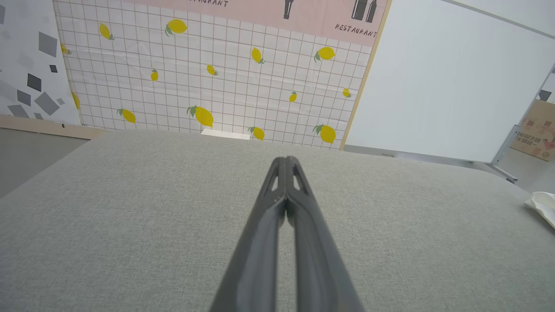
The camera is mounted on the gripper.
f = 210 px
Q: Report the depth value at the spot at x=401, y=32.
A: 95.9 cm
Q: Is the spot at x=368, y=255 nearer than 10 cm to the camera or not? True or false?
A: false
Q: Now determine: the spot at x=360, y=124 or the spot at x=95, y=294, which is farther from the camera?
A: the spot at x=360, y=124
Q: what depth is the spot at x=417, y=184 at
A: 42.5 cm
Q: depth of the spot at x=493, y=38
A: 98.7 cm
